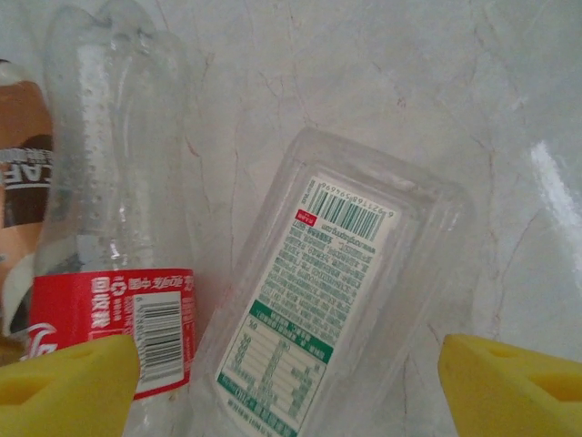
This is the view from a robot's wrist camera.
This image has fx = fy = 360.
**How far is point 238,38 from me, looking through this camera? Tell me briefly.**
7.5 in from the camera.

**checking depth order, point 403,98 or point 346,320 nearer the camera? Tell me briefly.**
Looks like point 346,320.

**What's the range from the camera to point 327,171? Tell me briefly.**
Somewhere near 3.9 in.

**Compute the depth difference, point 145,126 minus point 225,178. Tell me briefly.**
Looks like -1.0 in.

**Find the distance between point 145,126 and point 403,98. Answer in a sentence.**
I get 4.6 in.

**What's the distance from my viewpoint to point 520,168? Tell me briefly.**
About 5.7 in.

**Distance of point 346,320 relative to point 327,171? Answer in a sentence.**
They're about 1.6 in apart.

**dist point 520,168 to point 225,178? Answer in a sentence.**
I'd say 5.2 in.

